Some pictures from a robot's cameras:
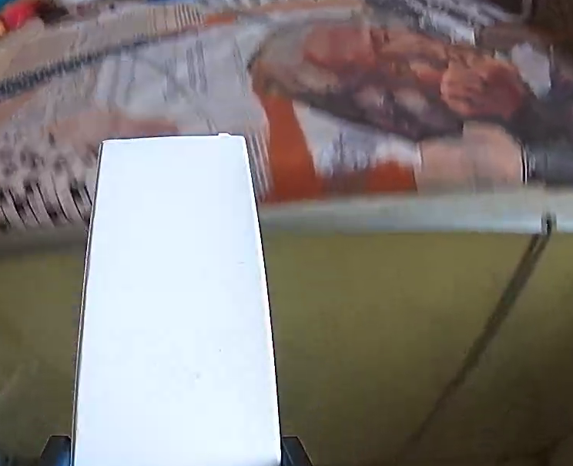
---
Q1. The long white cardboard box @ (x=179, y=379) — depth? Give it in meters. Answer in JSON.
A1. {"value_m": 0.104}

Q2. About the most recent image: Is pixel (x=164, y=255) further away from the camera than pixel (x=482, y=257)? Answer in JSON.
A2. {"value": false}

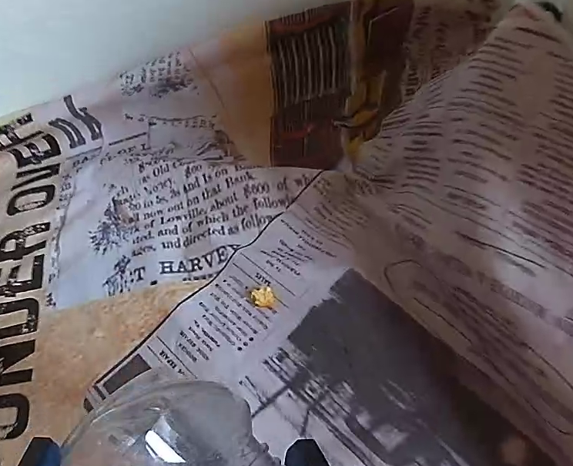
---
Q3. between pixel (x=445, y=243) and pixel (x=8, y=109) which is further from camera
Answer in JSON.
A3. {"value": "pixel (x=8, y=109)"}

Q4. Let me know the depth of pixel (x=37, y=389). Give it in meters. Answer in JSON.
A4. {"value_m": 0.199}

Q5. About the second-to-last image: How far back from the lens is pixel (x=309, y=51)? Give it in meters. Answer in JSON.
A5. {"value_m": 0.320}

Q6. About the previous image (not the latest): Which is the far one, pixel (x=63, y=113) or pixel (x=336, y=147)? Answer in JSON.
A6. {"value": "pixel (x=63, y=113)"}

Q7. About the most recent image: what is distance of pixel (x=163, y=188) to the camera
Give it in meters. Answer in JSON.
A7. {"value_m": 0.290}

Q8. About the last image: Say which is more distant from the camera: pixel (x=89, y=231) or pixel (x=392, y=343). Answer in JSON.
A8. {"value": "pixel (x=89, y=231)"}

